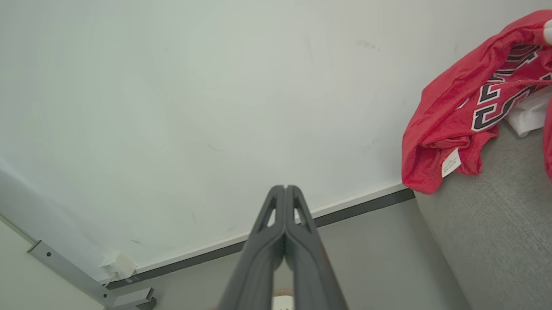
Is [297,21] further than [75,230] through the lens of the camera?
No

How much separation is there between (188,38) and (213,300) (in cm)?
70.4

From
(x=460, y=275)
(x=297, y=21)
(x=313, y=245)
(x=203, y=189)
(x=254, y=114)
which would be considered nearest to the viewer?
(x=313, y=245)

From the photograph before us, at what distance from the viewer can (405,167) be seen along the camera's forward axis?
35.6 cm

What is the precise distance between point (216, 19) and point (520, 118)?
52.2 cm

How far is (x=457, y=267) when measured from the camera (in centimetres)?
33.3

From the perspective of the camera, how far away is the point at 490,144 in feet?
0.910

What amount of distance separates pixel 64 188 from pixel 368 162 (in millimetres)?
913

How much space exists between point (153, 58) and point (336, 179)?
0.524 m

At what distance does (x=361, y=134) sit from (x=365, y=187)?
16.4cm

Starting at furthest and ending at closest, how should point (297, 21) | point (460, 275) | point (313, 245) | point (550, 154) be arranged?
1. point (297, 21)
2. point (460, 275)
3. point (550, 154)
4. point (313, 245)

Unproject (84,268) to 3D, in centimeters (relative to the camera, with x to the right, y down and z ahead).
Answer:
(-78.0, 46.3, 102.1)

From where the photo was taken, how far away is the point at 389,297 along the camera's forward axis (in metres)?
0.507

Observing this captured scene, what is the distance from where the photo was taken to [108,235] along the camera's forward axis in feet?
2.957

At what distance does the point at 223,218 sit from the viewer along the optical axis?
806 millimetres

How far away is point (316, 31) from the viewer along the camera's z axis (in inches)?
20.70

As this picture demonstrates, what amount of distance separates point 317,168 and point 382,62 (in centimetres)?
29.2

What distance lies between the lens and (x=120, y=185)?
77.8 centimetres

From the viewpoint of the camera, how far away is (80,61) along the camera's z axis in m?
0.607

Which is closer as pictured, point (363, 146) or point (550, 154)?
point (550, 154)

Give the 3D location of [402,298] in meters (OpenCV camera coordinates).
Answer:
(0.262, 0.299, 0.493)

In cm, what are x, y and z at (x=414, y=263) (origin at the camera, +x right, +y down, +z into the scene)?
(31.1, 24.5, 54.1)

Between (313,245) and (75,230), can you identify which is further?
(75,230)
